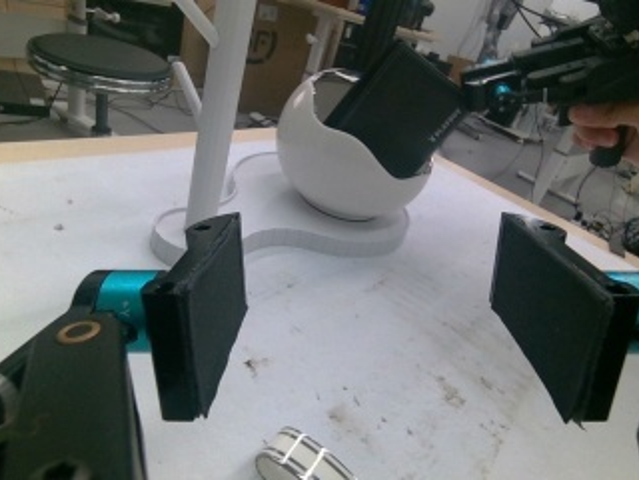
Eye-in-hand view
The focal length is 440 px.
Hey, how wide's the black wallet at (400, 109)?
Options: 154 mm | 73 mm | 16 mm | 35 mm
73 mm

